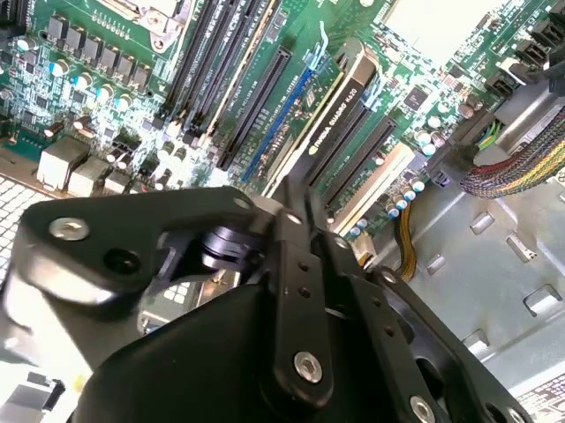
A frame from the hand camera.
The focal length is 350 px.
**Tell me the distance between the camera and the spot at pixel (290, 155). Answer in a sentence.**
In this image, the depth of the spot at pixel (290, 155) is roughly 17.3 centimeters.

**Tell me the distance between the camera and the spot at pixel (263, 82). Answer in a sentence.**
In this image, the depth of the spot at pixel (263, 82) is roughly 21.7 centimeters.

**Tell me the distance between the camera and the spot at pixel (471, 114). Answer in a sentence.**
In this image, the depth of the spot at pixel (471, 114) is roughly 21.6 centimeters.

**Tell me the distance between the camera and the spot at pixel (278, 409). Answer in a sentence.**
In this image, the depth of the spot at pixel (278, 409) is roughly 5.9 centimeters.

